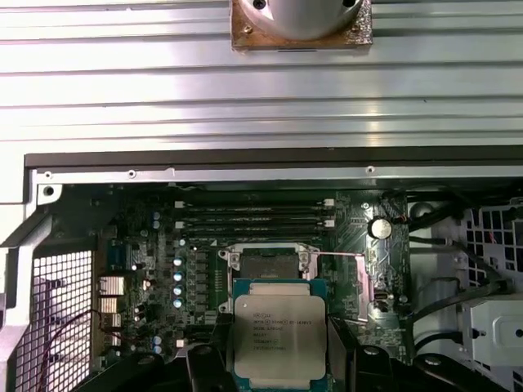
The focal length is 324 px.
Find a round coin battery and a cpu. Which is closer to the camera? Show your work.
Round coin battery: pixel (378, 226), depth: about 32.5 cm
Cpu: pixel (279, 327), depth: about 15.3 cm
Compare the depths: 15.3 < 32.5
Closer: cpu
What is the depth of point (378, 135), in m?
0.357
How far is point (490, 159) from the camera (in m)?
0.183
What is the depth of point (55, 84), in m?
0.364
